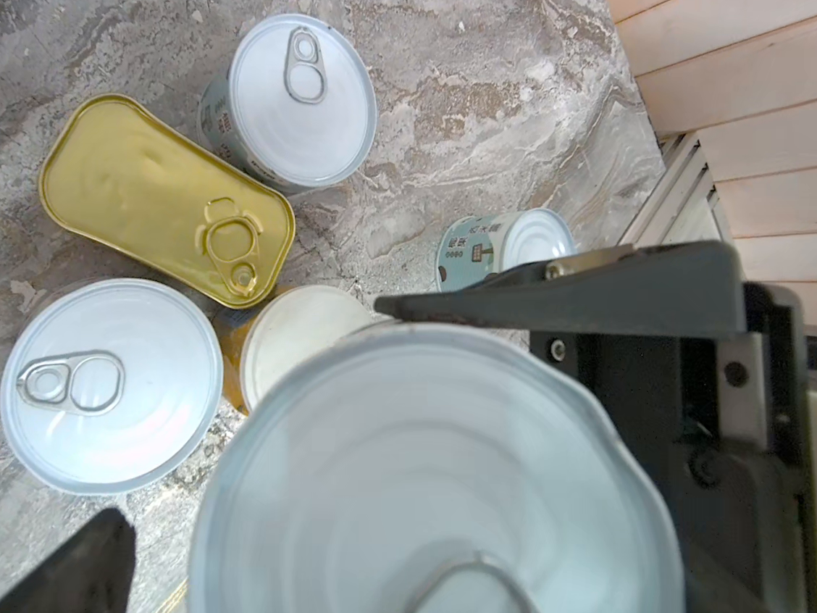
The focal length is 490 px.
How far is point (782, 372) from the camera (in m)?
0.116
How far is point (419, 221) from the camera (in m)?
0.342
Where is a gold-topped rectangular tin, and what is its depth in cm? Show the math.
Pixel: (151, 196)
Edges: (141, 261), (199, 145)
Size in the image = √((199 - 141)² + (261 - 145)²) = 130 px
Real size ≈ 5.2 cm
Depth = focal length · real size / size in the image = 490 · 5.2 / 130 = 19.6 cm
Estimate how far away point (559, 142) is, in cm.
43.0
